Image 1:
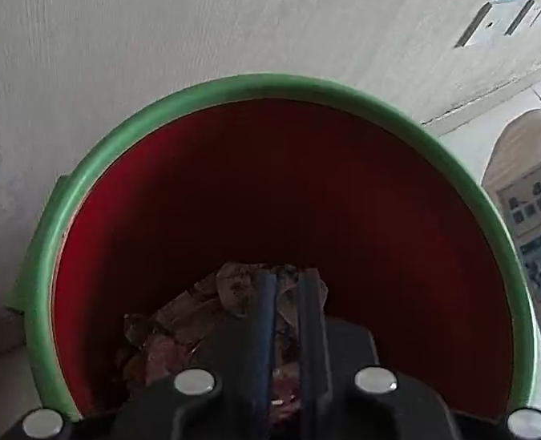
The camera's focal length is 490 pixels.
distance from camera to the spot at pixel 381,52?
0.522 m
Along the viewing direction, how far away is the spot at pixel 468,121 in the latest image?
1.036 m
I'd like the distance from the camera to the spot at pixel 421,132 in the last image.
0.264 m
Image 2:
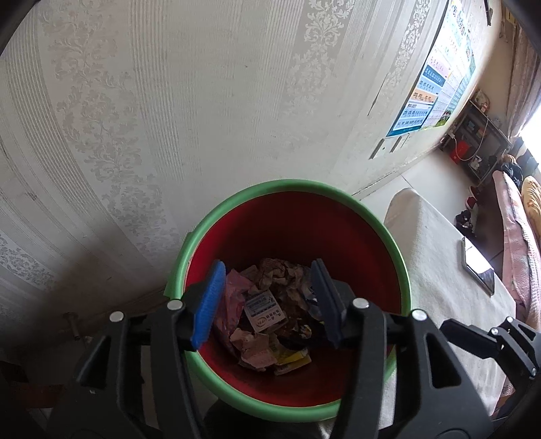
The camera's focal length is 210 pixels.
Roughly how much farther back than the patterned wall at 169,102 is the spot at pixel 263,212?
0.083 m
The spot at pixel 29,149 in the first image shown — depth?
0.322 m
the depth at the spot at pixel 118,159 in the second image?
0.176 m
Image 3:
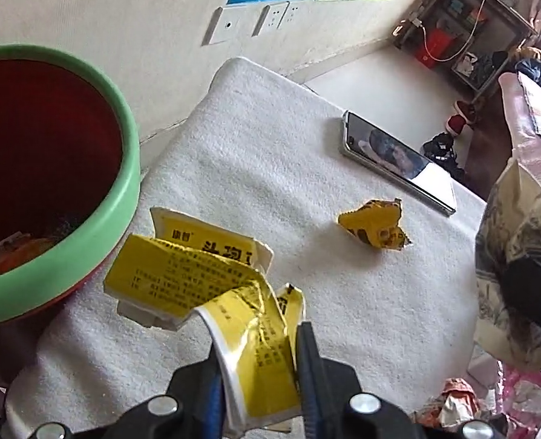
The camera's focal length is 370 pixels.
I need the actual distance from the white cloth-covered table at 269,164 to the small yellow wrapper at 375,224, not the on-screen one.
0.101 m
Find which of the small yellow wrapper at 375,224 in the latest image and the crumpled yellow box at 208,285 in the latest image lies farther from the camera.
The small yellow wrapper
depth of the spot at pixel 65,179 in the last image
0.334 m
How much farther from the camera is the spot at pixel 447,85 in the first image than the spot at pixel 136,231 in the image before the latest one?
0.504 m
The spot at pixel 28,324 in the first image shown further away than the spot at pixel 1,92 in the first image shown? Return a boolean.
False
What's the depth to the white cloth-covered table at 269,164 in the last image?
0.314 m
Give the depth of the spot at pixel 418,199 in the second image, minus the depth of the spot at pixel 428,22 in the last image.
-1.728 m
